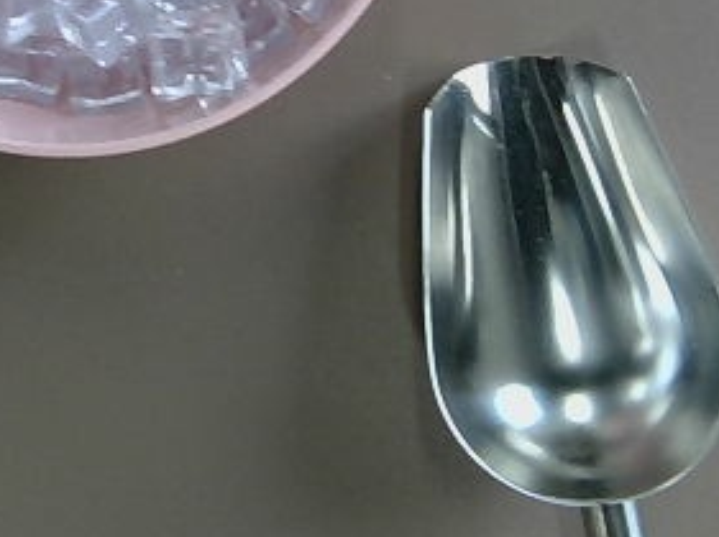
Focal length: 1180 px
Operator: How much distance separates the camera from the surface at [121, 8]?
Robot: Looks like 14.1in.
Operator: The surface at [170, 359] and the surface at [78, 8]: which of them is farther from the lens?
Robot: The surface at [170, 359] is further.
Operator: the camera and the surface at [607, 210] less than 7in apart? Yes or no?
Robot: no
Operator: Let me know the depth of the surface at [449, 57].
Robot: Approximately 16.7in.
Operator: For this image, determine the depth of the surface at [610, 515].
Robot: It's about 16.4in away.
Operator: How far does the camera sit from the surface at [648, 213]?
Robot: I'd estimate 16.3in.
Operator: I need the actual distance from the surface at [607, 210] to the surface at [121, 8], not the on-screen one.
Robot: About 7.0in apart.
